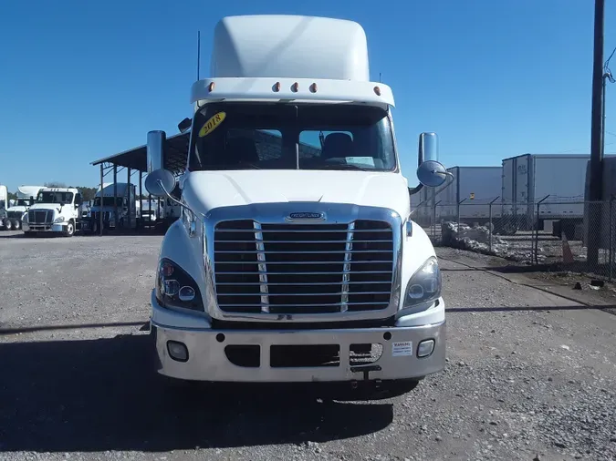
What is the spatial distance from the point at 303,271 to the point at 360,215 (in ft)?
1.95

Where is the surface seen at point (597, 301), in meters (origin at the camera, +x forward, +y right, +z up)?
(10.34, 5.02, -1.23)

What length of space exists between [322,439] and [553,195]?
83.9ft

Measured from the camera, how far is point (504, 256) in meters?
18.2

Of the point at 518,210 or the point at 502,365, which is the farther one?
the point at 518,210

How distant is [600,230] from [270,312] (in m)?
11.9

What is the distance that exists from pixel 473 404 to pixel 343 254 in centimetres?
194

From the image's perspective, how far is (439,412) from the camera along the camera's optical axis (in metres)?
5.02

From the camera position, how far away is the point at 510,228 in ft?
95.1

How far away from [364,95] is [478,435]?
11.0 feet

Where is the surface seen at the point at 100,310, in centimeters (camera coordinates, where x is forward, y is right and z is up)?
(948, -329, -127)

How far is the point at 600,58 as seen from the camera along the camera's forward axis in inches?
539

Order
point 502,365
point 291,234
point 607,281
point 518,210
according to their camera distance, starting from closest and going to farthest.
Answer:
1. point 291,234
2. point 502,365
3. point 607,281
4. point 518,210

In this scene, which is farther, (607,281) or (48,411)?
(607,281)

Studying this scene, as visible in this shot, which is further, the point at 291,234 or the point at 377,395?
the point at 377,395

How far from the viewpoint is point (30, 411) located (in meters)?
5.03

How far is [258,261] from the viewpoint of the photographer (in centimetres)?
439

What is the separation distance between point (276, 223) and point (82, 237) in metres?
30.0

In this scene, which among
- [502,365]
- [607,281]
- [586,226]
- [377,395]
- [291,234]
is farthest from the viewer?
[586,226]

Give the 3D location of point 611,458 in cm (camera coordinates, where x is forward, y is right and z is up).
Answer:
(413, 211, -158)

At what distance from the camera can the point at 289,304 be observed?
14.5 feet

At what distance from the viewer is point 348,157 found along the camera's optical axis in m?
5.88

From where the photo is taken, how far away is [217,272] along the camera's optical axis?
4.39m
